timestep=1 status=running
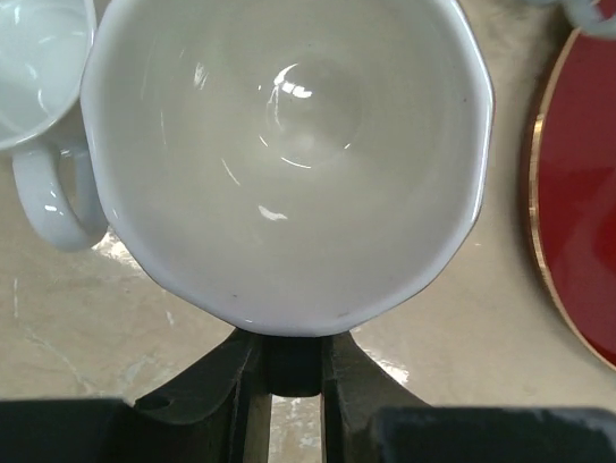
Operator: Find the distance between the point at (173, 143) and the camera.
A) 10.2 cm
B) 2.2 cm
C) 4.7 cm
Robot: A
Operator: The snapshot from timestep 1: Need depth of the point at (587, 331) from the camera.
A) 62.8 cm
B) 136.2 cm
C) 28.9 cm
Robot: C
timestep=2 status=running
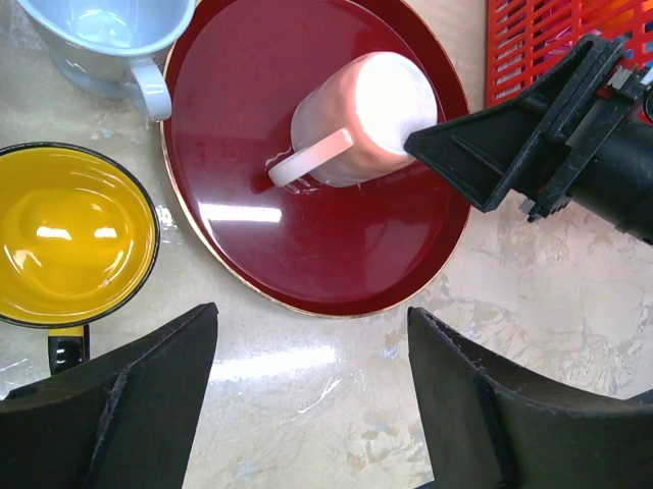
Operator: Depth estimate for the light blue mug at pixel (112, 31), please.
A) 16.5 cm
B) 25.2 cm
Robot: B
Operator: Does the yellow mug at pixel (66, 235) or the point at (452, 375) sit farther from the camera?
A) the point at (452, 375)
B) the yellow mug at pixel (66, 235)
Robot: B
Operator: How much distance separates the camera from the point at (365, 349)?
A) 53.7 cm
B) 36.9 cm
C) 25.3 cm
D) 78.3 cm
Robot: B
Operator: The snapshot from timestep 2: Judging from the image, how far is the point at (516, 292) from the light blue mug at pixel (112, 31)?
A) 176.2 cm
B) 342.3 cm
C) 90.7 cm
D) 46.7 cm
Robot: D
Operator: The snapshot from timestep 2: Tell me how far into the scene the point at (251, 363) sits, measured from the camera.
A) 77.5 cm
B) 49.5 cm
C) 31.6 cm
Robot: C
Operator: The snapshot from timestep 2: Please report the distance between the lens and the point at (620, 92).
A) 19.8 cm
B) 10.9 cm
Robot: A
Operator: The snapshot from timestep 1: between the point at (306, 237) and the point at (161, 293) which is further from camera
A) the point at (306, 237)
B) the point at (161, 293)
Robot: B
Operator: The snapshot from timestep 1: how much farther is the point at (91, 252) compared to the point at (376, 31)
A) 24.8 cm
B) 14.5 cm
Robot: B
